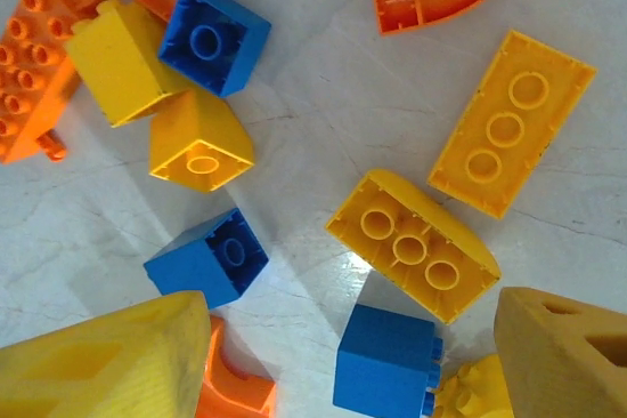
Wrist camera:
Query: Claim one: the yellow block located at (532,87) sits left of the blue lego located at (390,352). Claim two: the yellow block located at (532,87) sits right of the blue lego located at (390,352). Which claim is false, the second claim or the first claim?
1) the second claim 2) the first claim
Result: 2)
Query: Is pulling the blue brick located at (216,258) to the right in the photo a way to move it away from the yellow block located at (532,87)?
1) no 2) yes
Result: 1)
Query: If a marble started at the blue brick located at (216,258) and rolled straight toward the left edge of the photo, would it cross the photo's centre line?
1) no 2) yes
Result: 1)
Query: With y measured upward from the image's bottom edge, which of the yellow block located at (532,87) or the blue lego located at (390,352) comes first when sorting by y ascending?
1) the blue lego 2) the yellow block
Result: 1)
